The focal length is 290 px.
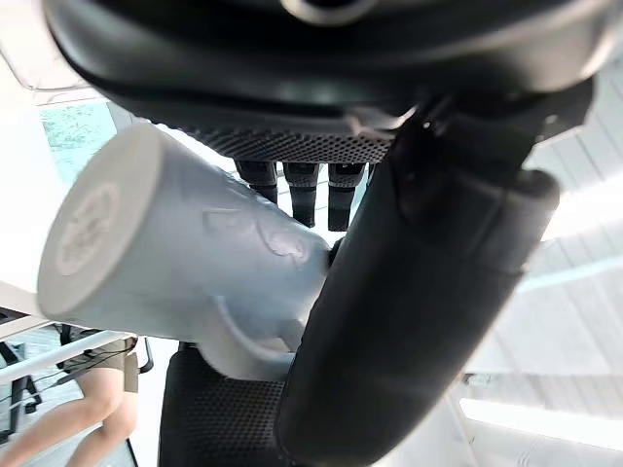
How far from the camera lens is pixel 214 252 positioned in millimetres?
84

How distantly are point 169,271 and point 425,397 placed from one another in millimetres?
74

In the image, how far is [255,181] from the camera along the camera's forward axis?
12.1cm

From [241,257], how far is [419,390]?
0.059 meters

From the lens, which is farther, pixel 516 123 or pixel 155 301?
pixel 155 301

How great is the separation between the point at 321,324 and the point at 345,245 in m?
0.020

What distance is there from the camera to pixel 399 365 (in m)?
0.063

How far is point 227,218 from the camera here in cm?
8.6

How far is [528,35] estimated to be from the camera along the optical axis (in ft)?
0.121

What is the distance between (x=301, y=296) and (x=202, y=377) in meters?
0.062

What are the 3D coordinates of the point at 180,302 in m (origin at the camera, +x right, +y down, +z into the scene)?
(-0.042, 0.016, 0.084)

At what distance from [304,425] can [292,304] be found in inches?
1.42

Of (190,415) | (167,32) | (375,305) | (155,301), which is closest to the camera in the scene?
(167,32)

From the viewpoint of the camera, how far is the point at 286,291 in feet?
0.319

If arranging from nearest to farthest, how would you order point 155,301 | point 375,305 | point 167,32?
point 167,32 < point 375,305 < point 155,301

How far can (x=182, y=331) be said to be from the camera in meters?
0.086

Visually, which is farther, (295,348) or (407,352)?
(295,348)

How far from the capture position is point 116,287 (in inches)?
2.97

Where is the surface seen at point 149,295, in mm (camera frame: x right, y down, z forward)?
(-49, 13, 81)

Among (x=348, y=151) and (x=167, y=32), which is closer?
(x=167, y=32)

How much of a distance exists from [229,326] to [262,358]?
0.055 feet

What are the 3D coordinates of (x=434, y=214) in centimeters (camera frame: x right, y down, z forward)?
(1.9, -0.6, 5.1)

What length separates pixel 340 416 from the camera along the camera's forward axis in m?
0.073
